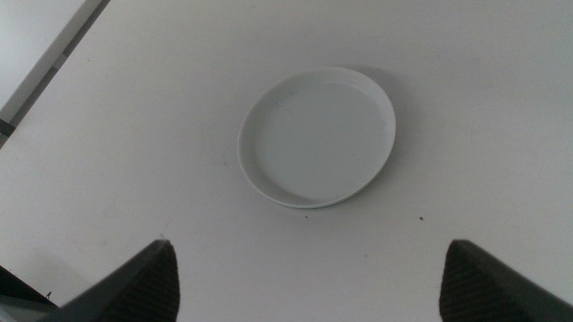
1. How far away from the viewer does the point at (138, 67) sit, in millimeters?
680 millimeters
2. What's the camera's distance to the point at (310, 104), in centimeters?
55.1 centimeters
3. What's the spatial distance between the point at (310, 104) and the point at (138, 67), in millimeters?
299 millimeters
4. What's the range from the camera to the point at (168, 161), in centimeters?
58.2 centimeters
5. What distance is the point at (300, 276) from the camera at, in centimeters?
46.4 centimeters
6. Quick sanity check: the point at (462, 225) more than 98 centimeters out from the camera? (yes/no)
No
